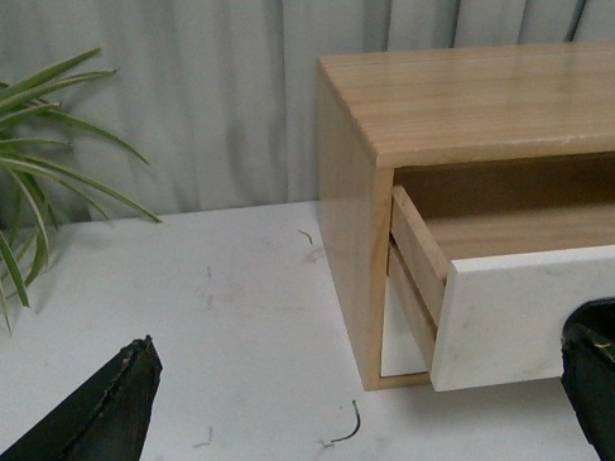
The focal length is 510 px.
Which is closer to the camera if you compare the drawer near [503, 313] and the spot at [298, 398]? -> The drawer near [503, 313].
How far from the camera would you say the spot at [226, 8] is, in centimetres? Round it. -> 53 centimetres.
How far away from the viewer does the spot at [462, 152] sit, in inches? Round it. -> 12 inches.
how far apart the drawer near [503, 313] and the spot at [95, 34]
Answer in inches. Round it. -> 19 inches.
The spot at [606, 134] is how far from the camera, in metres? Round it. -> 0.31 metres.
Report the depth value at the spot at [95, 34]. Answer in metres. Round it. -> 0.53 metres.
